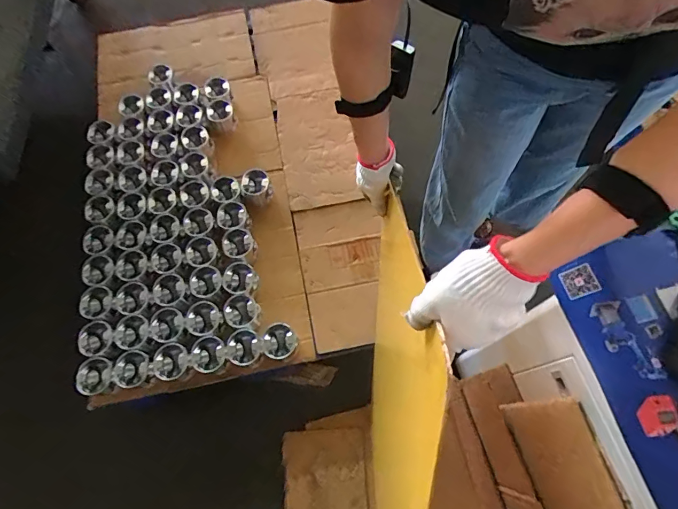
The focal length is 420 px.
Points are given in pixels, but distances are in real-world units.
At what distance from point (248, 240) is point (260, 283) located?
0.112 meters

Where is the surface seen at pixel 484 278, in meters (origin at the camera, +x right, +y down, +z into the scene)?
(0.119, 0.020, 0.343)

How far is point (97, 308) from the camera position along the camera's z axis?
3.259 feet

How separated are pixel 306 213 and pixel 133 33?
2.744 ft

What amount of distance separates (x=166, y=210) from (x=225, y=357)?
1.368 feet

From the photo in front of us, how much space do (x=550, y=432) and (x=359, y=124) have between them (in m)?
0.518

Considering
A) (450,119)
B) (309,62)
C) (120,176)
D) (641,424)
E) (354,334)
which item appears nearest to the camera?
(641,424)

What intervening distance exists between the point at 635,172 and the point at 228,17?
1413 mm

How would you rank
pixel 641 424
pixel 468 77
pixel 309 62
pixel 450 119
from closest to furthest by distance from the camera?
1. pixel 641 424
2. pixel 468 77
3. pixel 450 119
4. pixel 309 62

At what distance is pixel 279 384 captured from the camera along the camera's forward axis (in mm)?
1080

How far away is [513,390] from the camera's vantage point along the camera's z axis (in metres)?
0.713

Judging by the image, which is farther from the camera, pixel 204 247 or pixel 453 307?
pixel 204 247

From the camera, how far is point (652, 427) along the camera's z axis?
1.280ft

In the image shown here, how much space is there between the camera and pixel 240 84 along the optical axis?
123.6 centimetres

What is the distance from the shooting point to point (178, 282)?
39.05 inches

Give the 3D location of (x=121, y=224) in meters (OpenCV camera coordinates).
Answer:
(-0.548, -0.076, 1.050)

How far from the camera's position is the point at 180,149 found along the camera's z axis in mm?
1133

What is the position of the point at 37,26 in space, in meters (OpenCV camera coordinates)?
(-0.886, -0.669, 1.230)

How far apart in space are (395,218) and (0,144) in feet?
3.748

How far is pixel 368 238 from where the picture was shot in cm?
108.3

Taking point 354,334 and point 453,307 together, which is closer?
point 453,307

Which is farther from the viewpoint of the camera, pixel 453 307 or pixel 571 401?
pixel 571 401

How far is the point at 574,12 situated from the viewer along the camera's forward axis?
0.278 metres
